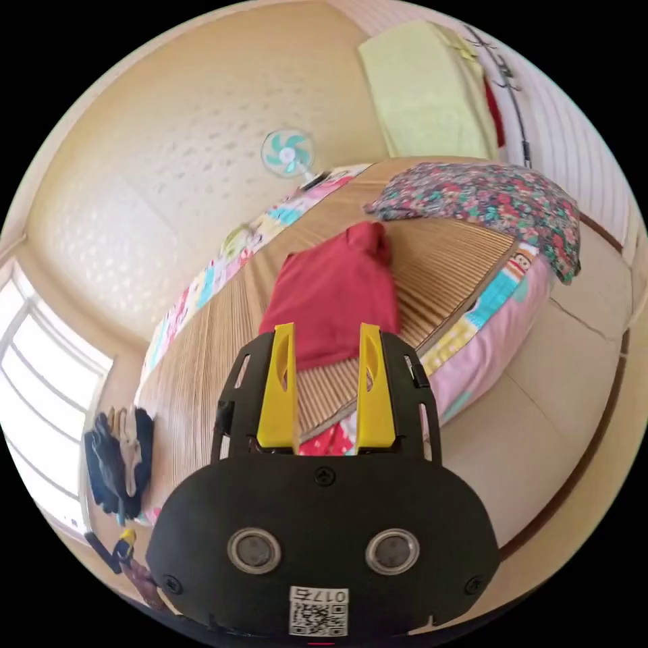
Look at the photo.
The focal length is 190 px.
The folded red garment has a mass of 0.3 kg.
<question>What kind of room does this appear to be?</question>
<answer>It looks like a bedroom in a home.</answer>
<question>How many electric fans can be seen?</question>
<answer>One</answer>
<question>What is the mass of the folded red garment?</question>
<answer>0.3 kg</answer>
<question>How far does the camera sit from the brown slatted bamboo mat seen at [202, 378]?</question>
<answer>Somewhere near 1.9 feet.</answer>
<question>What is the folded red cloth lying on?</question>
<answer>The brown slatted mat</answer>
